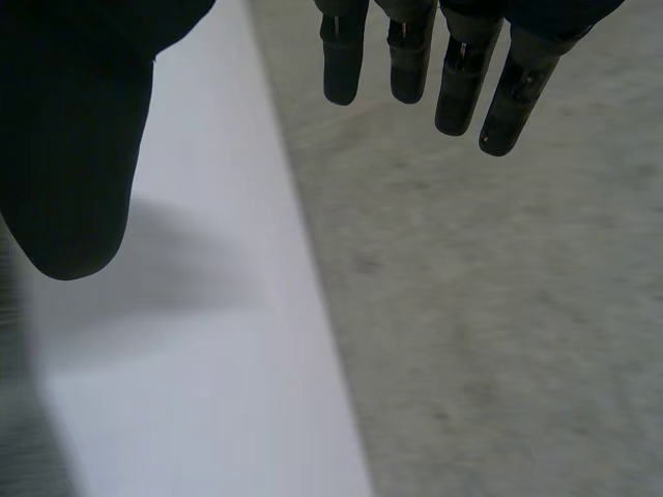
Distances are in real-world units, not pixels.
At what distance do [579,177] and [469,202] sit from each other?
124 mm

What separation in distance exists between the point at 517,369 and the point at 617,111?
12.52 inches

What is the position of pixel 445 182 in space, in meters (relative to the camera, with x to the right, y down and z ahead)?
(0.149, -0.079, 0.515)

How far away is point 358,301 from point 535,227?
0.759 ft

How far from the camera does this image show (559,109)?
1.583 feet

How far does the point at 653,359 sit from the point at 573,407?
95 millimetres

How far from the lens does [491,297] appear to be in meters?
0.485

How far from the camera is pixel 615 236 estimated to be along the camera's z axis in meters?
0.451

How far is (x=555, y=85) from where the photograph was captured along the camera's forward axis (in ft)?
1.594

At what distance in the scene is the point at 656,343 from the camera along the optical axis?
1.408 ft

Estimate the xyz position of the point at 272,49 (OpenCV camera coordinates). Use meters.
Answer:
(-0.083, -0.296, 0.613)

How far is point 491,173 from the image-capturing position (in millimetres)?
499

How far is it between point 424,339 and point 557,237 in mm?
196

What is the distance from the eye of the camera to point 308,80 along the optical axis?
590 millimetres

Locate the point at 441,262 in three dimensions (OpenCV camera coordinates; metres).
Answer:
(0.141, 0.022, 0.507)

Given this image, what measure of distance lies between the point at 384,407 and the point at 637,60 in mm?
505

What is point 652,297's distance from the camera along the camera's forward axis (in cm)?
43.4

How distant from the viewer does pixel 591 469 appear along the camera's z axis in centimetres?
43.6
